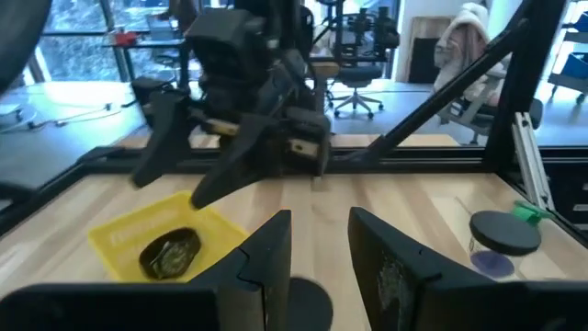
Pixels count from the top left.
wrist cam up-down from the tool axis to the black wristwatch at (168, 254) (mm; use signs: + is up)	-132
forward reach from fingertips to the black wristwatch at (168, 254) (mm)	159
hand-frame displacement to the black round cap at (503, 233) (mm; use signs: + is right and up and forward)	145, -66, 96
the yellow tray at (119, 238) range from camera (mm)	316
vertical aim offset for the yellow tray at (119, 238), gripper frame (mm; count up as positive)	-123
fingertip-to-black wristwatch at (168, 254) lateral offset (mm; use signs: + is right)	-142
